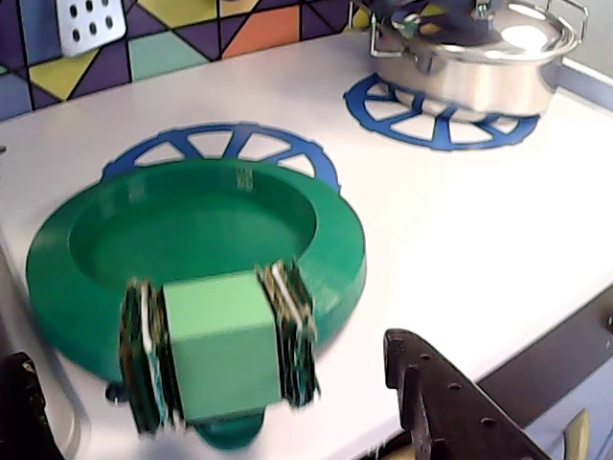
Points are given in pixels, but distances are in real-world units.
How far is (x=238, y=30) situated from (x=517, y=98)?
191mm

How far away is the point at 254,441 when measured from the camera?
157 millimetres

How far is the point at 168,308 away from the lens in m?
0.13

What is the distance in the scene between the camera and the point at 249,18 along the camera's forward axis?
396 millimetres

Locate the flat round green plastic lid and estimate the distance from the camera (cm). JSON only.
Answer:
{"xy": [183, 241], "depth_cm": 21.9}

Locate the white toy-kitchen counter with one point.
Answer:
(460,231)

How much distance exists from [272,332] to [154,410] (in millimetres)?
28

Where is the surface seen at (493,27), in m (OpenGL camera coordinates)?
(0.083, 0.100, -0.308)

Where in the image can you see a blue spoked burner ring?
[221, 144]

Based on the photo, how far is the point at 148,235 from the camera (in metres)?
0.22

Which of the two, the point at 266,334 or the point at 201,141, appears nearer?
the point at 266,334

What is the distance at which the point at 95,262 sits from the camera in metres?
0.21

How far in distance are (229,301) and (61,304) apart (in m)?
0.07

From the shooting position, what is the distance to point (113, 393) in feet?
0.56

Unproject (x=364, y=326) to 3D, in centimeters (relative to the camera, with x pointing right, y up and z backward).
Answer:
(1.1, -3.1, -19.5)

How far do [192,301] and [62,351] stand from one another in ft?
0.21

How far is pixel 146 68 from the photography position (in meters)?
0.38

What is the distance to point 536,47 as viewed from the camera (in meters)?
0.30

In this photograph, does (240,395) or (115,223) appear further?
(115,223)

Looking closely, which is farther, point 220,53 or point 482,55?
point 220,53
